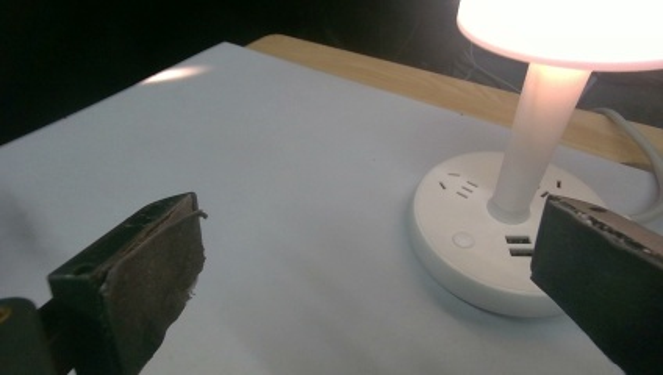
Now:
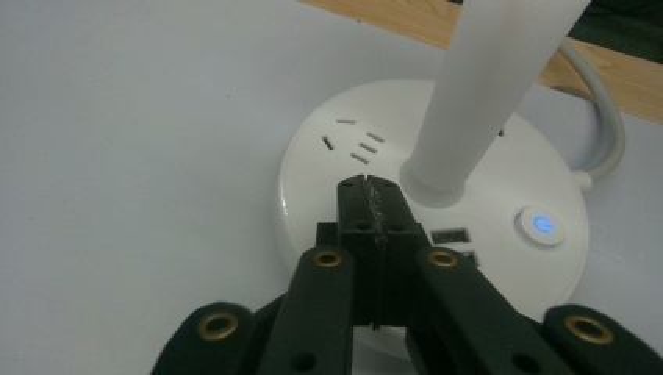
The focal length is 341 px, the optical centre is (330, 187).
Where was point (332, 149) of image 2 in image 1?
[445, 188]
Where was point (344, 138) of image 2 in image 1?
[452, 183]
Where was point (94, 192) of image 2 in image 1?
[301, 208]
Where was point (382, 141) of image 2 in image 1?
[476, 186]
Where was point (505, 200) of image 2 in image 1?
hidden
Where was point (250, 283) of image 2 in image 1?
[391, 263]
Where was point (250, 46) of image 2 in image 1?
[387, 129]
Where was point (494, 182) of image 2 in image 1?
hidden
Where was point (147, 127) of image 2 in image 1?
[327, 175]
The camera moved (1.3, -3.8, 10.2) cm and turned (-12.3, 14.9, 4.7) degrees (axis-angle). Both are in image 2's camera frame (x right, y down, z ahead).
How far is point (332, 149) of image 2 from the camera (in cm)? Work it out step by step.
In image 1: (445, 188)
Lens distortion: small
Without the rotation = (445, 188) rotated by (12.3, -14.9, -4.7) degrees = (350, 110)
Shift in y = 110 - 149 = -39 px
Pixels from centre = 110 - 187 = -77 px
Depth = (focal length · move down - pixels from centre · move ahead) / shift = (341 · (-3.8) - (-77) · 10.2) / (-39) = (-1295.8 - (-785.4)) / (-39) = -510.4 / (-39) = 13.1 cm
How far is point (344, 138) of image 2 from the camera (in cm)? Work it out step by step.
In image 1: (452, 183)
Lens distortion: small
Without the rotation = (452, 183) rotated by (12.3, -14.9, -4.7) degrees = (357, 104)
Shift in y = 104 - 138 = -34 px
Pixels from centre = 104 - 187 = -83 px
Depth = (focal length · move down - pixels from centre · move ahead) / shift = (341 · (-3.8) - (-83) · 10.2) / (-34) = (-1295.8 - (-846.6)) / (-34) = -449.2 / (-34) = 13.2 cm
